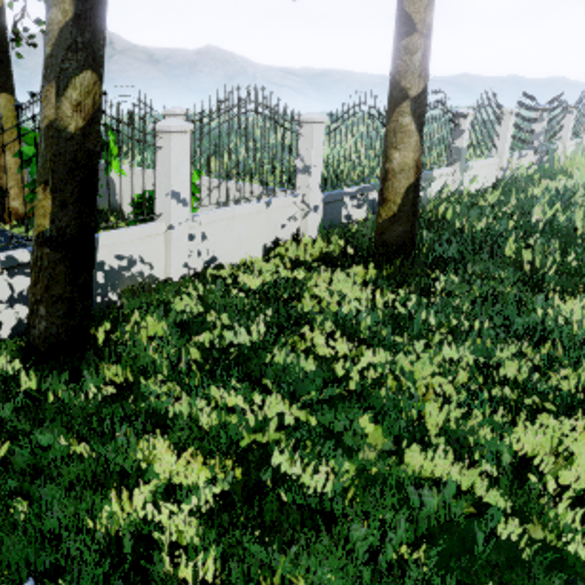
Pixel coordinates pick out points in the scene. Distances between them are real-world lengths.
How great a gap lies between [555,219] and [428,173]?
3.11m

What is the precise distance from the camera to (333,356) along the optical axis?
630cm

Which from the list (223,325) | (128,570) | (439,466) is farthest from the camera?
(223,325)

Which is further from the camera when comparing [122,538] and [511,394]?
[511,394]

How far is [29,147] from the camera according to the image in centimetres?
1049

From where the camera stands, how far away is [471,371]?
637cm

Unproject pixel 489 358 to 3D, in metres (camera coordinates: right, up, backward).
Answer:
(1.95, -0.67, -6.69)

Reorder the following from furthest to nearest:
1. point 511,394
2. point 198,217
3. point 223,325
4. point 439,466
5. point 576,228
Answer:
point 576,228, point 198,217, point 223,325, point 511,394, point 439,466

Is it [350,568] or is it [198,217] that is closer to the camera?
[350,568]

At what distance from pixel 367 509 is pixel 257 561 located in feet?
3.23

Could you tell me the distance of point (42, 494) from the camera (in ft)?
12.7

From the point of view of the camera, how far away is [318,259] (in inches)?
385

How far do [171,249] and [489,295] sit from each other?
427 centimetres

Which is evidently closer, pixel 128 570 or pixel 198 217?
pixel 128 570

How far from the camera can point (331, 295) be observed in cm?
811

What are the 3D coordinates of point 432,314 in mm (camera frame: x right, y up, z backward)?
(1564, -249, -7492)

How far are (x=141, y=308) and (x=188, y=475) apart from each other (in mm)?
3351

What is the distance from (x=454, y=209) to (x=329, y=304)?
6.55 meters

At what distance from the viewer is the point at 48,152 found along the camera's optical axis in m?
5.31

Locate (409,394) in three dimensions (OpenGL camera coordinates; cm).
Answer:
(100, -91, -572)

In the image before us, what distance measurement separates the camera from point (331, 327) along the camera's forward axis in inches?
287

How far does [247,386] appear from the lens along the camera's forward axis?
219 inches

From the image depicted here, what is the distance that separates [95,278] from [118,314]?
0.73m
